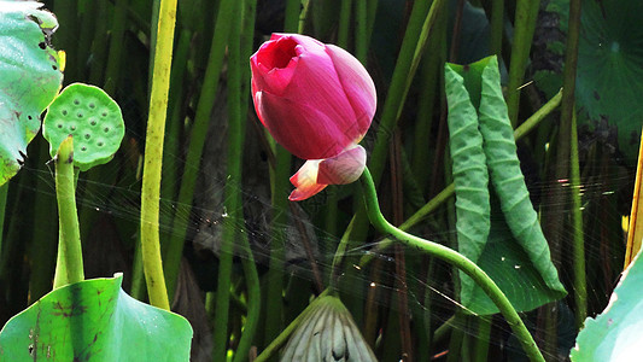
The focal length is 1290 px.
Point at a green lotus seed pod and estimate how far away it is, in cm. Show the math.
Position in the image: (85, 124)
Edge pixels: (59, 94), (111, 157)
Apparent span = √((111 - 59)² + (157 - 94)²) = 82 px
Real span ≈ 6.1 cm
Distance = focal length · real span / apparent span = 1290 · 6.1 / 82 = 96.0 cm
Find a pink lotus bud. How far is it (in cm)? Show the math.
Position in the image: (314, 106)
Edge pixels: (285, 34), (344, 182)
Apparent span = √((344 - 285)² + (182 - 34)²) = 159 px
Real span ≈ 10.9 cm
Distance = focal length · real span / apparent span = 1290 · 10.9 / 159 = 88.4 cm
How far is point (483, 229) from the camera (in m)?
1.298
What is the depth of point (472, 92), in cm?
137.1
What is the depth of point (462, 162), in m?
1.319
